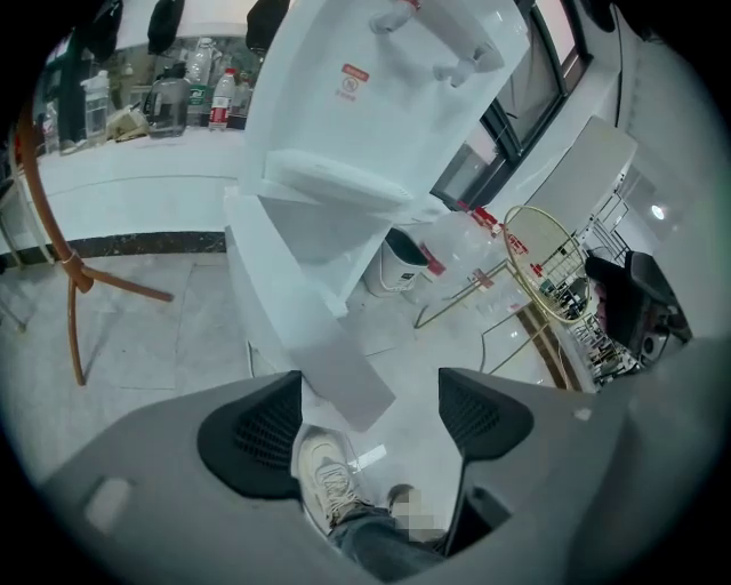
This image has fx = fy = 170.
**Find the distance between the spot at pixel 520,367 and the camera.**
97.0 cm

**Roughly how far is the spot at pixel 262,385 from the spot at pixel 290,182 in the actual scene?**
21.2 cm

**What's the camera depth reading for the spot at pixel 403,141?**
21.8 cm

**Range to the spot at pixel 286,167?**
16.3 cm

